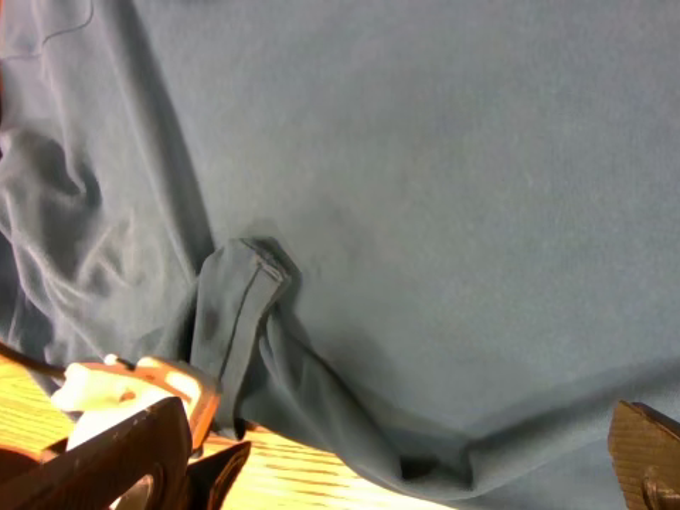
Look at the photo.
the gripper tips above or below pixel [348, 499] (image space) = above
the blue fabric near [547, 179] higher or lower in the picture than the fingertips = higher
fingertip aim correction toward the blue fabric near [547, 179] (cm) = 7.5 to the right; 0.4 up
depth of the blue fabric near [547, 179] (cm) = 25.2
